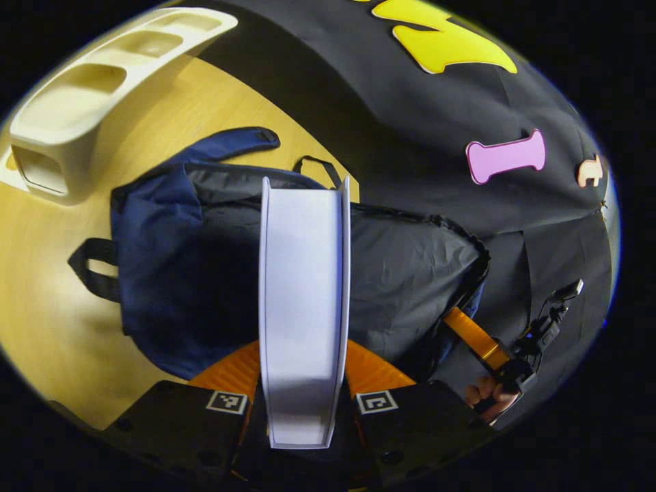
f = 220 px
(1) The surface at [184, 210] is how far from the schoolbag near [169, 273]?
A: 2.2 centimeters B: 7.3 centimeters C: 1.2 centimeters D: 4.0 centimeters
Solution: B
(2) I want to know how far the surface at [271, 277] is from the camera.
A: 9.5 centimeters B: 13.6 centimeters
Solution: A
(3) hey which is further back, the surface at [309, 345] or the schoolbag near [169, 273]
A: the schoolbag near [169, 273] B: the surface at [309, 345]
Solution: A
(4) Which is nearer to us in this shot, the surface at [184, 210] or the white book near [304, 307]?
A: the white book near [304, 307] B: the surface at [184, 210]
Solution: A
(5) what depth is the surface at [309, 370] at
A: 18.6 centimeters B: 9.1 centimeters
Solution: B
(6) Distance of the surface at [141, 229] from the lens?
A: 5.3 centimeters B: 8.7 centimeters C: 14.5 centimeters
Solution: C
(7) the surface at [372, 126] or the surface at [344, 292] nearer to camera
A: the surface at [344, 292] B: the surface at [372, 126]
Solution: A
